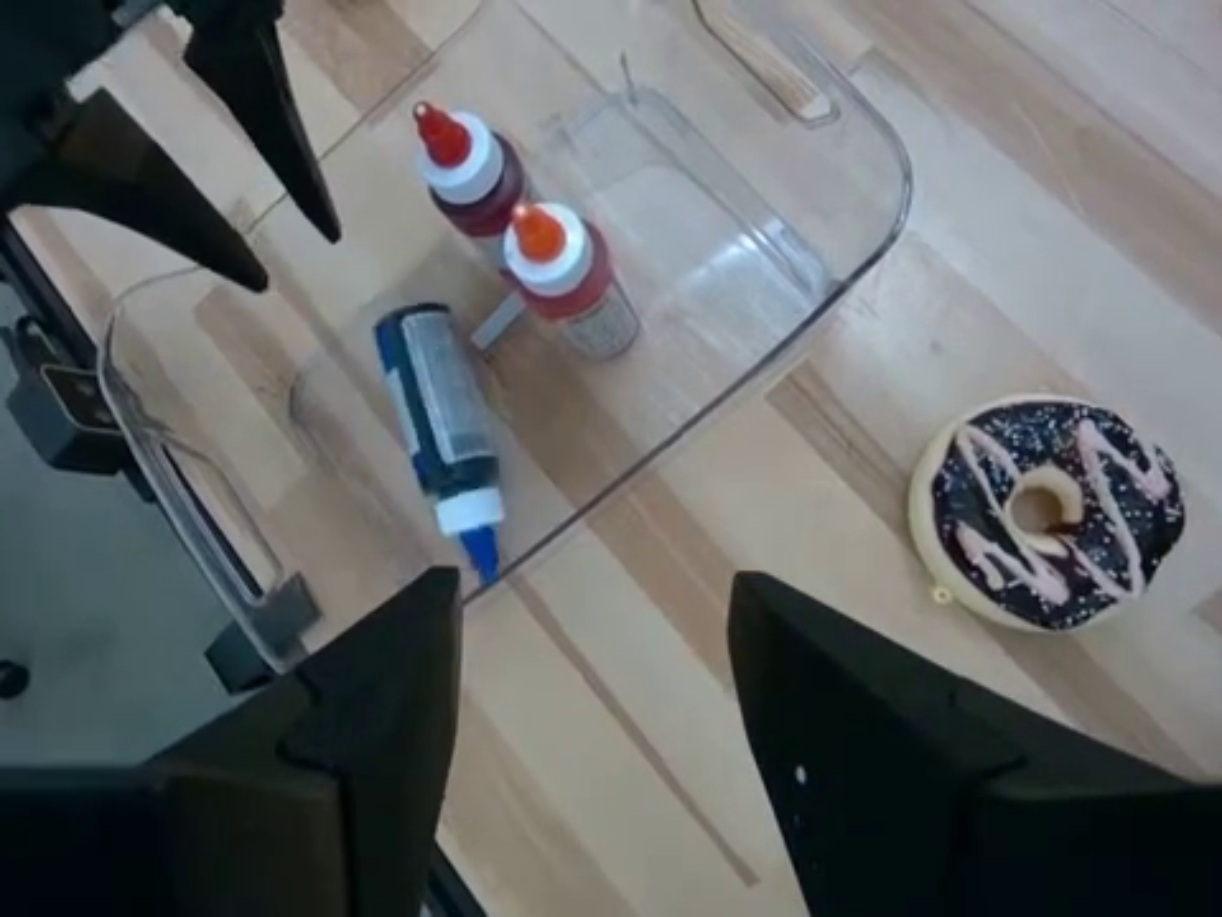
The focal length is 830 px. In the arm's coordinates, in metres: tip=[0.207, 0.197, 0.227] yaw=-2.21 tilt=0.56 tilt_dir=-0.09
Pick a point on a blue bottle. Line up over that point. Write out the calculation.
Blue bottle: pixel (431, 383)
Going straight down, the gripper lands at: (732, 570)
Offset right in the picture ≈ -0.117 m
Offset up in the picture ≈ 0.077 m
Picture right, in the arm's axes = (cos(yaw), sin(yaw)) = (cos(-2.21), sin(-2.21)) = (-0.597, -0.803)
Picture up, in the arm's axes = (-sin(yaw), cos(yaw)) = (0.803, -0.597)
Move = offset right × picture right + offset up × picture up = -0.117 × (-0.597, -0.803) + 0.077 × (0.803, -0.597) = (0.132, 0.048) m
New position = tip + move = (0.207, 0.197) + (0.132, 0.048) = (0.339, 0.245) m
Length of the move = √(0.132² + 0.048²) = 0.140 m
Lined up to begin with (within 0.02 m)? 0.140 ≥ 0.02, so no
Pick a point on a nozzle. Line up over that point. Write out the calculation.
Nozzle: pixel (444, 131)
Going straight down, the gripper lands at: (732, 570)
Offset right in the picture ≈ -0.080 m
Offset up in the picture ≈ 0.145 m
Picture right, in the arm's axes = (cos(yaw), sin(yaw)) = (cos(-2.21), sin(-2.21)) = (-0.597, -0.803)
Picture up, in the arm's axes = (-sin(yaw), cos(yaw)) = (0.803, -0.597)
Move = offset right × picture right + offset up × picture up = -0.080 × (-0.597, -0.803) + 0.145 × (0.803, -0.597) = (0.164, -0.022) m
New position = tip + move = (0.207, 0.197) + (0.164, -0.022) = (0.371, 0.175) m
Length of the move = √(0.164² + (-0.022)²) = 0.165 m
Lined up to begin with (within 0.02 m)? 0.165 ≥ 0.02, so no
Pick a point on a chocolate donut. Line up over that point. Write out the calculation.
Chocolate donut: pixel (1055, 576)
Going straight down, the gripper lands at: (732, 570)
Offset right in the picture ≈ 0.109 m
Offset up in the picture ≈ 0.000 m
Picture right, in the arm's axes = (cos(yaw), sin(yaw)) = (cos(-2.21), sin(-2.21)) = (-0.597, -0.803)
Picture up, in the arm's axes = (-sin(yaw), cos(yaw)) = (0.803, -0.597)
Move = offset right × picture right + offset up × picture up = 0.109 × (-0.597, -0.803) + 0.000 × (0.803, -0.597) = (-0.065, -0.088) m
New position = tip + move = (0.207, 0.197) + (-0.065, -0.088) = (0.142, 0.109) m
Length of the move = √((-0.065)² + (-0.088)²) = 0.109 m
Lined up to begin with (within 0.02 m)? 0.109 ≥ 0.02, so no
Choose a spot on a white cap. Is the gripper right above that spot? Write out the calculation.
White cap: pixel (472, 510)
Going straight down, the gripper lands at: (732, 570)
Offset right in the picture ≈ -0.100 m
Offset up in the picture ≈ 0.024 m
Picture right, in the arm's axes = (cos(yaw), sin(yaw)) = (cos(-2.21), sin(-2.21)) = (-0.597, -0.803)
Picture up, in the arm's axes = (-sin(yaw), cos(yaw)) = (0.803, -0.597)
Move = offset right × picture right + offset up × picture up = -0.100 × (-0.597, -0.803) + 0.024 × (0.803, -0.597) = (0.079, 0.066) m
New position = tip + move = (0.207, 0.197) + (0.079, 0.066) = (0.286, 0.263) m
Length of the move = √(0.079² + 0.066²) = 0.103 m
Lined up (within 0.02 m)? 0.103 ≥ 0.02, so no
